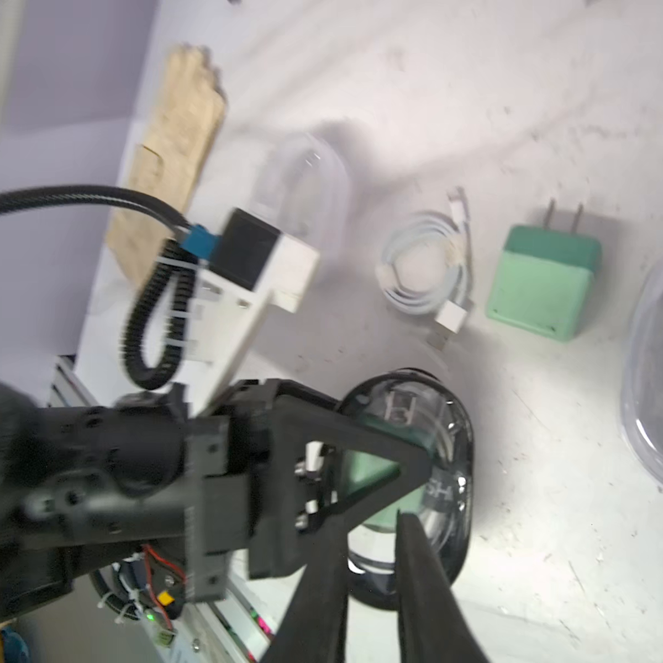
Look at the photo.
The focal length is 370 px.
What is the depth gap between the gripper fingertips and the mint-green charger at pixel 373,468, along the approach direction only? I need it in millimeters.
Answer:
71 mm
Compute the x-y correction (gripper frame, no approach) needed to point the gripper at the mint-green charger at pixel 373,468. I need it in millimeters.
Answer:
2 mm to the right / 52 mm down
